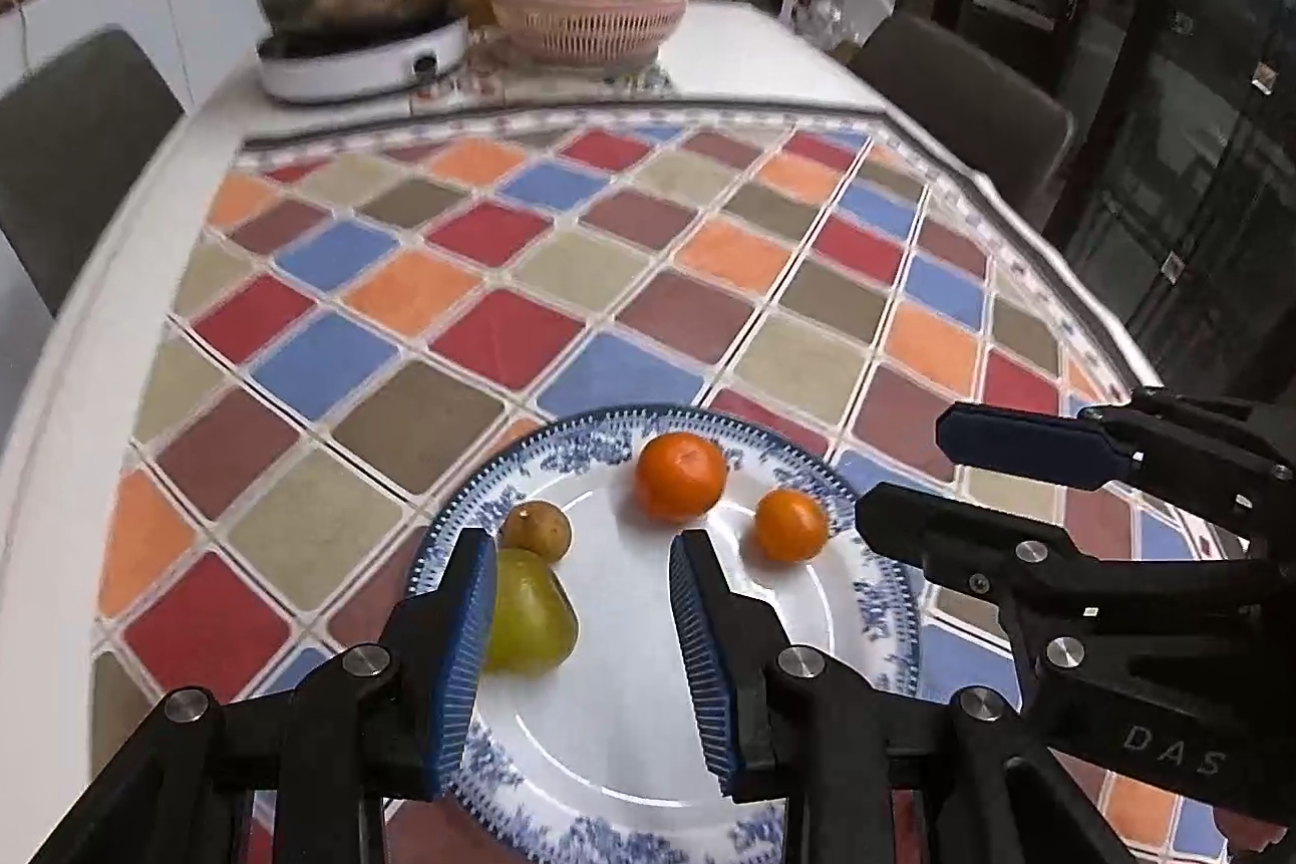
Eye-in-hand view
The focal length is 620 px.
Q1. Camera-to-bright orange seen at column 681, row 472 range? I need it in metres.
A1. 0.254m

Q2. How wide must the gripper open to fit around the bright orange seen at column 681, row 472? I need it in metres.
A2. 0.039m

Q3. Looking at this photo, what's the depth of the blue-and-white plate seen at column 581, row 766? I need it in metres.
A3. 0.199m

